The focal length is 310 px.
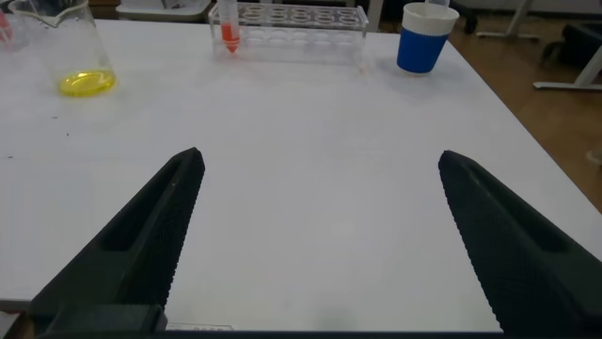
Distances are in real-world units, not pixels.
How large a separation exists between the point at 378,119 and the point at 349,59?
0.161 m

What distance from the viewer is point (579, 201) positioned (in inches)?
12.21

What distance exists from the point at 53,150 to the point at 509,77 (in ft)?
8.513

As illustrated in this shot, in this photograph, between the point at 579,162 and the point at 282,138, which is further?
the point at 579,162

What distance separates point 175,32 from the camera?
1.941 feet

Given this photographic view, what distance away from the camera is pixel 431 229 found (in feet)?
0.914

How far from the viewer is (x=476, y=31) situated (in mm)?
2773

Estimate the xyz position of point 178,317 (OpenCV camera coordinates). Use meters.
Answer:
(-0.085, 0.102, 0.214)

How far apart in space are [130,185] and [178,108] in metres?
0.140

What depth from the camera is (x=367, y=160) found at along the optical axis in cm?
34.3

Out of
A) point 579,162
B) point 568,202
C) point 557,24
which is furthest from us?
point 557,24

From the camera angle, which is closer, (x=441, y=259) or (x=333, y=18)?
(x=441, y=259)

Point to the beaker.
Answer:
[57,52]

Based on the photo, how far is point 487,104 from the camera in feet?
1.437

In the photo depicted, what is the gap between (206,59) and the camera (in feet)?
1.669

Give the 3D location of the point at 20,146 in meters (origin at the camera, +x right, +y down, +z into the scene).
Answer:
(-0.309, -0.029, 0.336)

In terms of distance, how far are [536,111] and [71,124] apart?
2.268 metres

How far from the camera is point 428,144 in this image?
36.7 cm
